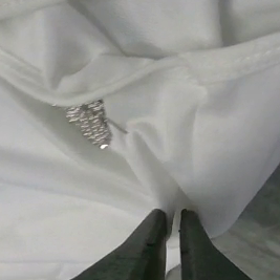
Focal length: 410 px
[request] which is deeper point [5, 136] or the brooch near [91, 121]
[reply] point [5, 136]
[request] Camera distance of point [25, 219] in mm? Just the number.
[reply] 206
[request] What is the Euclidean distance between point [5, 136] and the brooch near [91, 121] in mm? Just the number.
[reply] 49
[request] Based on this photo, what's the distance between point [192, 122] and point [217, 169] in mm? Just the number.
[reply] 16
